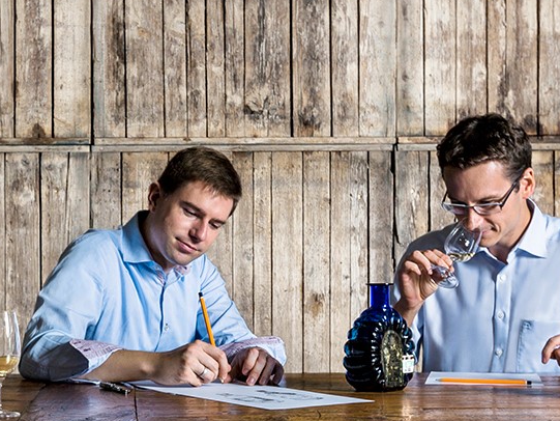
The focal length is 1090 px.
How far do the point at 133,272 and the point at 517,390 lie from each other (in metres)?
1.14

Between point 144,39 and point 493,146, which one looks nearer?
point 493,146

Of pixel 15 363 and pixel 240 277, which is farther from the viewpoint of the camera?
pixel 240 277

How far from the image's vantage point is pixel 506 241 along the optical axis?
9.70 ft

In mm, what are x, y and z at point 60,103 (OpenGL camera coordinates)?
(-745, 364, -3748)

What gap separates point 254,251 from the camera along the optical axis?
147 inches

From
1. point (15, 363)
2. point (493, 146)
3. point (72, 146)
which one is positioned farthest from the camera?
point (72, 146)

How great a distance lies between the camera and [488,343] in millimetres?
2931

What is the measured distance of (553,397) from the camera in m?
2.04

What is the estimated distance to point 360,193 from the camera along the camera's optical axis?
3.74 meters

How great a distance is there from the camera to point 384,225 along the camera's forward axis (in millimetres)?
3743

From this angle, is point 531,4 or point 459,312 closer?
point 459,312

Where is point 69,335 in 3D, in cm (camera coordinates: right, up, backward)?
(-48, -28, -251)

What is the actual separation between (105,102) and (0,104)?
0.35 meters

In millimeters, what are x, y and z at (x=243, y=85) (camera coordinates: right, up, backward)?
(-124, 427, -3758)

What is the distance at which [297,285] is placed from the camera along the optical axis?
148 inches

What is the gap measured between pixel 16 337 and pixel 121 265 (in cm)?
103

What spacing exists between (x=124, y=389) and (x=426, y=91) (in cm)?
195

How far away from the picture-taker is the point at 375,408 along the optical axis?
6.27 feet

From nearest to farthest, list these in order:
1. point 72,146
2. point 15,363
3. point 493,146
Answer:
point 15,363, point 493,146, point 72,146

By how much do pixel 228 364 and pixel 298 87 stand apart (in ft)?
5.51

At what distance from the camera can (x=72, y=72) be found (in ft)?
12.3

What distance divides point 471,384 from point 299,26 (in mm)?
1815
